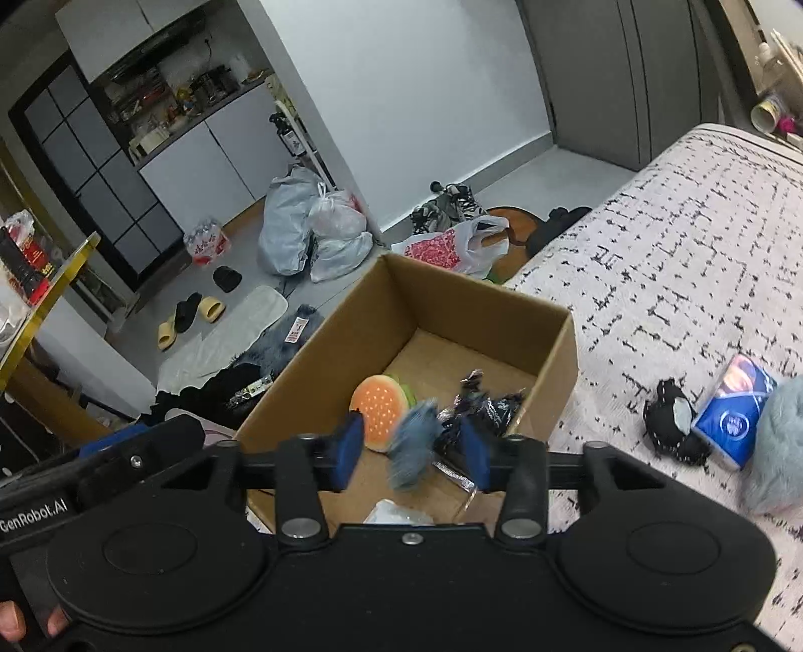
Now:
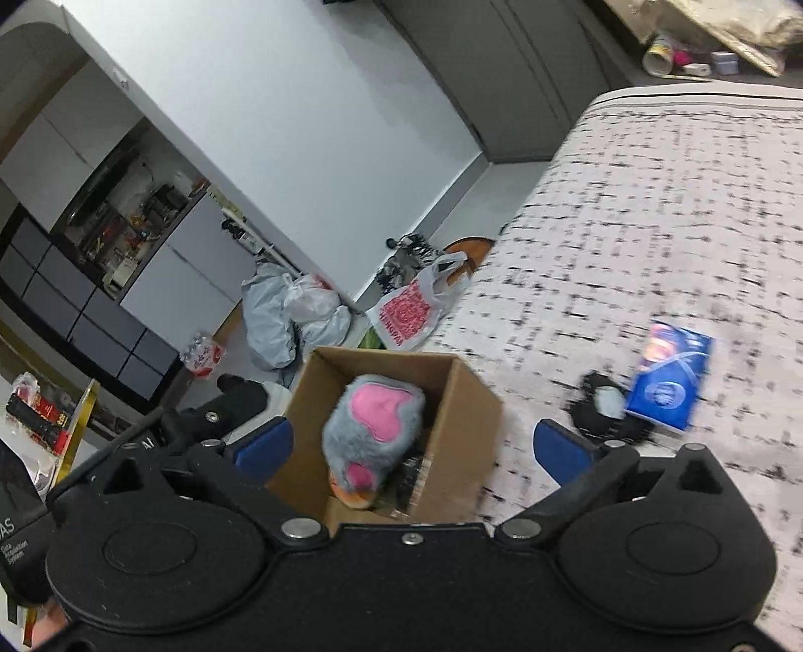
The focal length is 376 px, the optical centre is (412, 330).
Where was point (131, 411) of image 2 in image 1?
[118, 281]
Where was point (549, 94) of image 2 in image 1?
[639, 103]
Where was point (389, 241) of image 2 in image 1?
[434, 184]
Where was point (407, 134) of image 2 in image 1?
[486, 88]
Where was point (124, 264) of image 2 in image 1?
[156, 132]
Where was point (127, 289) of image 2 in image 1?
[151, 157]
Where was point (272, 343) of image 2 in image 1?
[285, 248]
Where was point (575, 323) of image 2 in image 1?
[657, 324]
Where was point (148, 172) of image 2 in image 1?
[208, 49]
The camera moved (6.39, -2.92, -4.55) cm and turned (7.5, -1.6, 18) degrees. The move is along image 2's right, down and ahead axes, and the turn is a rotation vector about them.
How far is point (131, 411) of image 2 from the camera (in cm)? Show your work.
Match in image 1: (118, 281)
Lens distortion: too large to triangulate
Estimated depth ≈ 227.9 cm
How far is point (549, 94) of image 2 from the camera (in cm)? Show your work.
Match in image 1: (639, 103)
Lens distortion: too large to triangulate
Estimated depth ≈ 108.8 cm
